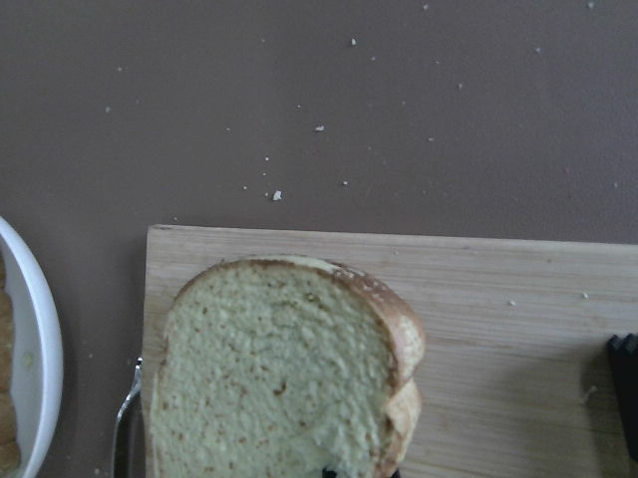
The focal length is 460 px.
Prompt: How long would a straight line from the spot at (x=166, y=301) to the spot at (x=525, y=164) be? (in cm) Roughly is fine. Number only.
Response: 17

Prompt: Can you estimate how far the spot at (x=607, y=203) is from the spot at (x=242, y=269)? (in cm) Roughly is fine. Number only.
Response: 14

Prompt: What's the 3D distance the spot at (x=85, y=446) to the spot at (x=516, y=176)? (in cm) Roughly is fine. Number only.
Response: 25

Prompt: Checking: how far is the spot at (x=242, y=269) from my camera right now? (in cm) Roughly is fine. Number only.
Response: 16

Prompt: The spot at (x=166, y=301) is how far from the camera? (in cm) Roughly is fine. Number only.
Response: 21

Prompt: Work out how far the spot at (x=525, y=164) is from the camera's viewpoint. (in cm) Roughly is fine. Number only.
Response: 19

Prompt: Tell me which of the spot at (x=516, y=176) and the spot at (x=159, y=205) sits nearer to the lens.
Response: spot at (x=516, y=176)

